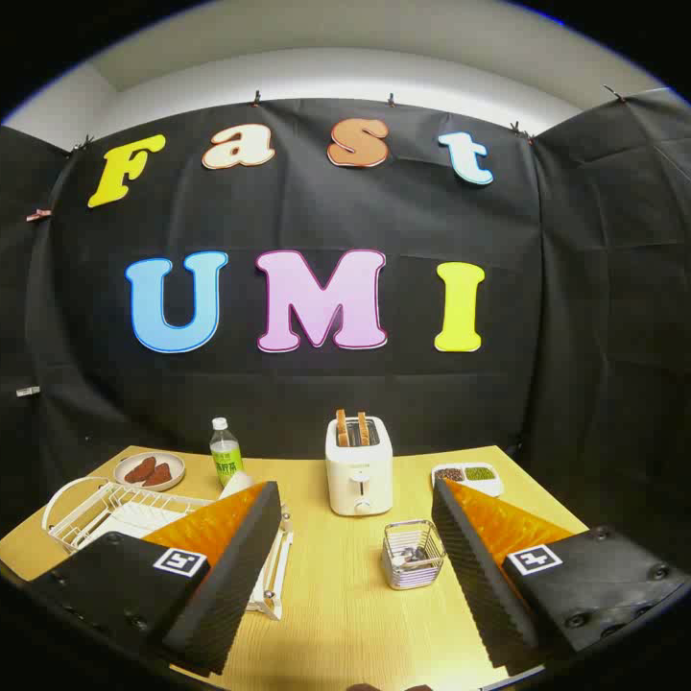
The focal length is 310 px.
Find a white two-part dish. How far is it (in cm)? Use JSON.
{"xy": [467, 476], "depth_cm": 65.2}
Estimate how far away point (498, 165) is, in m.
0.908
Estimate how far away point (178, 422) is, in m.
0.805
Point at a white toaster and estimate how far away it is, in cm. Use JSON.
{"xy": [359, 467], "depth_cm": 51.4}
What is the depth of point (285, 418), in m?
0.851
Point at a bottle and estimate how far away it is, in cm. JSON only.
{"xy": [226, 451], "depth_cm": 55.3}
